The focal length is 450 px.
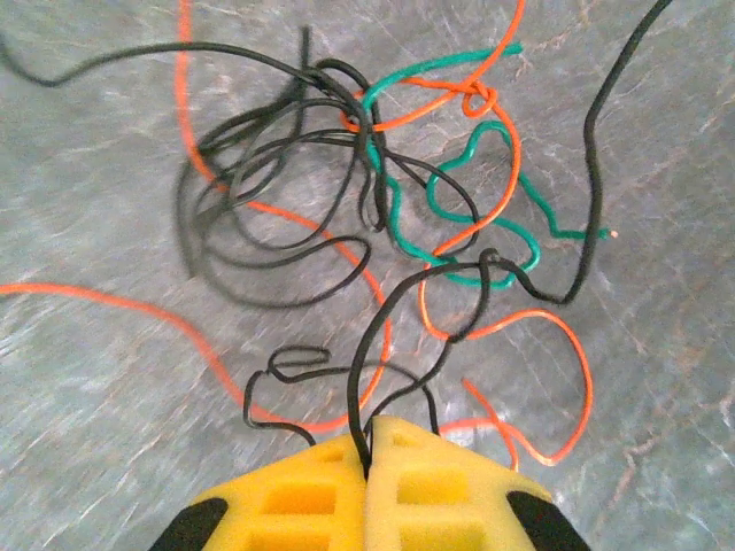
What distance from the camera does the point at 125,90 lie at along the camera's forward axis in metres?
0.142

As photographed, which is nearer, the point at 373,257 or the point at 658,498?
the point at 373,257

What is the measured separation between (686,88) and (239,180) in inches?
7.06

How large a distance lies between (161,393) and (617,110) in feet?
0.643

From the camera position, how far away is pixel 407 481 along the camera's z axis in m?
0.065

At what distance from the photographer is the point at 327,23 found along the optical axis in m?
0.153

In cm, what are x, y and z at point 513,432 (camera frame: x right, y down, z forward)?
(5.7, 5.9, 16.9)

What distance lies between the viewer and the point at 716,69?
0.182 m

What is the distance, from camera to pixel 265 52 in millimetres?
150

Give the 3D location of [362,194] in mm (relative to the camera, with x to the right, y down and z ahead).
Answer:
(0, -28, 155)

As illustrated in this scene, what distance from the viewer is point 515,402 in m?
0.169

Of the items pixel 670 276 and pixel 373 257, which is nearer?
pixel 373 257

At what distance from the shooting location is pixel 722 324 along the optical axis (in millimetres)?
186

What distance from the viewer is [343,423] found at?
15.7 centimetres

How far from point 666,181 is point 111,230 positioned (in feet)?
0.676

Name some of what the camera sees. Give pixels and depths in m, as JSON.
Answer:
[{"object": "grey marbled table", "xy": [103, 390], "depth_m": 0.143}]

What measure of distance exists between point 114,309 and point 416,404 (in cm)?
10.6

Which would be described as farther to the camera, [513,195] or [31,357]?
[513,195]
